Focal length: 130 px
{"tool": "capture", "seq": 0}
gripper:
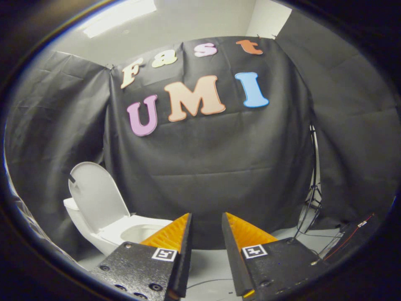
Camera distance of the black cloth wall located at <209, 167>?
32 inches

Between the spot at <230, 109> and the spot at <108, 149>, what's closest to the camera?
the spot at <230, 109>

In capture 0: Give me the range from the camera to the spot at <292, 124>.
28 inches

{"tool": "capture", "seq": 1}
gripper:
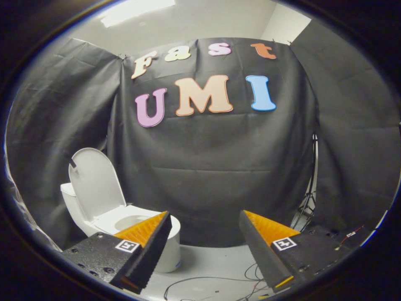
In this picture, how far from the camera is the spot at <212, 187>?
33 inches

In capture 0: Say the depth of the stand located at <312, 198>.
24 inches

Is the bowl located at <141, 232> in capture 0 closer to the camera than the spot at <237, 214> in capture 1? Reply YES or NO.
YES

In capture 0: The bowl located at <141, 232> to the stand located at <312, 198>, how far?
46 inches

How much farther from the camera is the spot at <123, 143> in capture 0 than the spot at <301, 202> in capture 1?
11 inches

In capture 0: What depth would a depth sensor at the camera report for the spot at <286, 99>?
27 inches

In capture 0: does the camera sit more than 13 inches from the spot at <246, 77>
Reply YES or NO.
YES

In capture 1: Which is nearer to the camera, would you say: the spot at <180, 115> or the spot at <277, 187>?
the spot at <277, 187>

